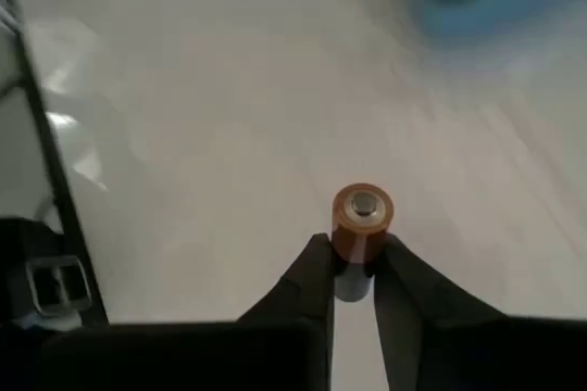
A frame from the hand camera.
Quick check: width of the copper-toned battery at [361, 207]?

That'd be about 0.015 m.

